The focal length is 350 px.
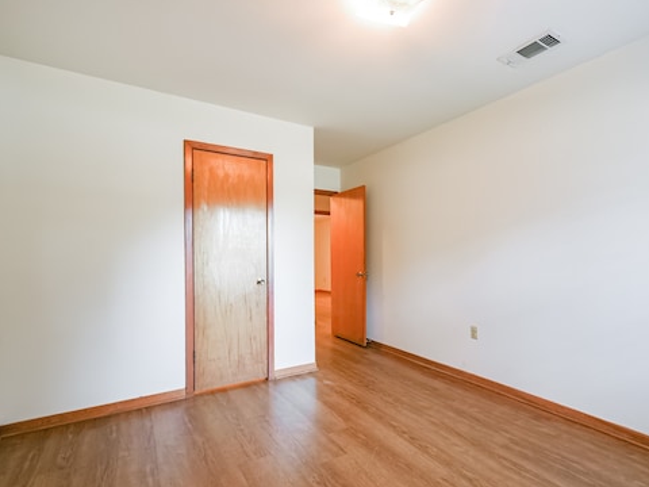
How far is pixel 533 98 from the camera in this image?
2600 mm

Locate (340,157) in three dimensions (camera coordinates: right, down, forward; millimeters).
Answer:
(246, -1145, 4718)

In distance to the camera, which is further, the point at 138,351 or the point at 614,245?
the point at 138,351

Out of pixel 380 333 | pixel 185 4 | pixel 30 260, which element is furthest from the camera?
pixel 380 333

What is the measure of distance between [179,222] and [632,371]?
3.47 m

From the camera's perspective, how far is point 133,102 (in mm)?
2955

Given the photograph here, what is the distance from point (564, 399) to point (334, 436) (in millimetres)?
1710

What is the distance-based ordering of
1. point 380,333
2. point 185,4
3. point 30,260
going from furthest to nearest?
point 380,333
point 30,260
point 185,4

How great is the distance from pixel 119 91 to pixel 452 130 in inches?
112

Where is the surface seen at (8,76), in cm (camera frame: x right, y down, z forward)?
(-206, -110, 263)

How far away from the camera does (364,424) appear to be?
2359mm

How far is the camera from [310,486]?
1737 millimetres

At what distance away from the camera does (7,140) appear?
2.61m

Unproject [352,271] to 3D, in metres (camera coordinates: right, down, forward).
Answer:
(0.40, 0.38, 4.64)

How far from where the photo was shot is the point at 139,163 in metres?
2.95

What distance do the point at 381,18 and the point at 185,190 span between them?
2026mm

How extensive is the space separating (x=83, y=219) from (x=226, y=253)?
102cm

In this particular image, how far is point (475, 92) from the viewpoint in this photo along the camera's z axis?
109 inches

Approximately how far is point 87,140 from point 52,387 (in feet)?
5.80

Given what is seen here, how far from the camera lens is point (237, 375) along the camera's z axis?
322 cm

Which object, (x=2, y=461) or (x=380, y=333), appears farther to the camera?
(x=380, y=333)

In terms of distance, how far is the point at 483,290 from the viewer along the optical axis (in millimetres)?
2970

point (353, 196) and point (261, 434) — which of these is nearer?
point (261, 434)
